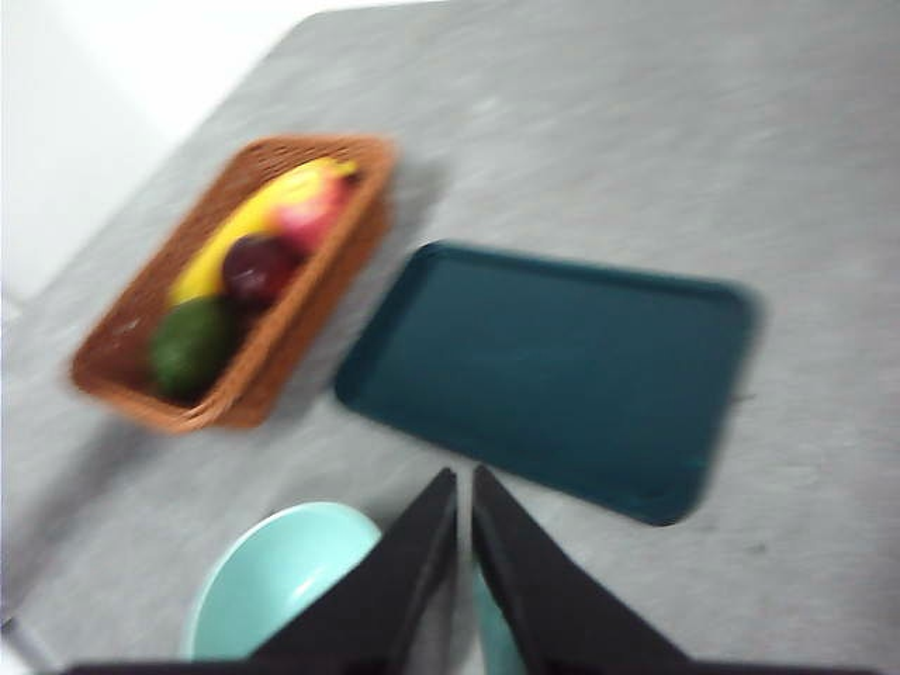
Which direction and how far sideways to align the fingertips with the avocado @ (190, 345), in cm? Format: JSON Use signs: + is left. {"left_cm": 20.5}
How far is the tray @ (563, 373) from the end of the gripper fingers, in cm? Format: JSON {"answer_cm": 29.3}
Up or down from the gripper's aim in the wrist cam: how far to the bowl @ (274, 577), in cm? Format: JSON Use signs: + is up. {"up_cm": -19.6}
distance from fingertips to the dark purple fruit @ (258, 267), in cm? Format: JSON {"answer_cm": 42.3}
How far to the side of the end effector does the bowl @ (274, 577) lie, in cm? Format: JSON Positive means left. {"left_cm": 11.0}
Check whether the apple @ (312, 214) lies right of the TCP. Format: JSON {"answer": false}
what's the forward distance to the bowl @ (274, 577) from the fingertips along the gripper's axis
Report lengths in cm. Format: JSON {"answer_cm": 19.4}
